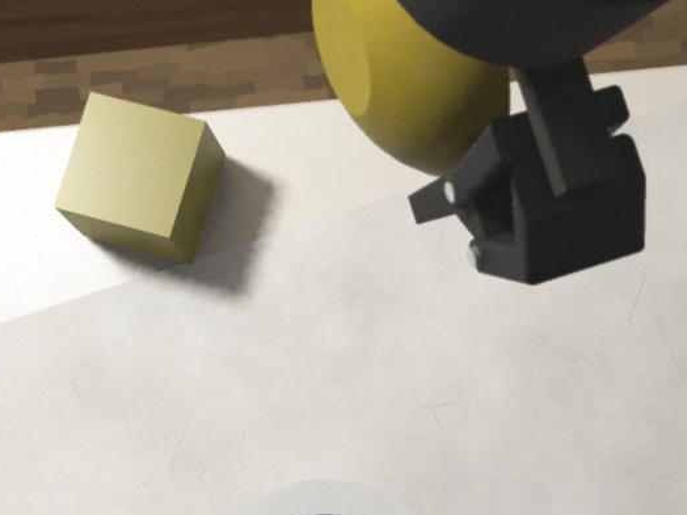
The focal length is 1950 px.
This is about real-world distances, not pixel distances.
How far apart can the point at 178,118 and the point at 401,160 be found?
336 mm

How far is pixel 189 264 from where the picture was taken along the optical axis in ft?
2.77

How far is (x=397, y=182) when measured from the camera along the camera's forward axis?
844 mm

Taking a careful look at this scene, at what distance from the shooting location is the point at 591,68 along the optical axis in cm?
164.7

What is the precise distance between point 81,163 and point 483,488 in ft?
0.70

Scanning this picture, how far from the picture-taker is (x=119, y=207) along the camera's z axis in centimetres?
80.0

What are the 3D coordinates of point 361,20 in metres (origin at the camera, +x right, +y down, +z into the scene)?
(0.004, -0.055, 0.456)

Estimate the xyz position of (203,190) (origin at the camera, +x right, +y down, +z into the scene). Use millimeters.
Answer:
(-60, -29, 831)

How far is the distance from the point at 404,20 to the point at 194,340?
0.41m

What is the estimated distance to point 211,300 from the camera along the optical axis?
840mm

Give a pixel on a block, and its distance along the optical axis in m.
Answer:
(140,177), 0.802 m

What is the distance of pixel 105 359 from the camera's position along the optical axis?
83.9 cm

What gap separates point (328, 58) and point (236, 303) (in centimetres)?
36.3

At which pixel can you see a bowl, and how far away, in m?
[397,66], 0.452 m

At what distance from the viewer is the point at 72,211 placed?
80.2 cm

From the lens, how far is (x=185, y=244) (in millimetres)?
824
